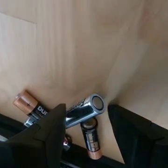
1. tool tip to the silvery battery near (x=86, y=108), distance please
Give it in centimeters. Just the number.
1.1
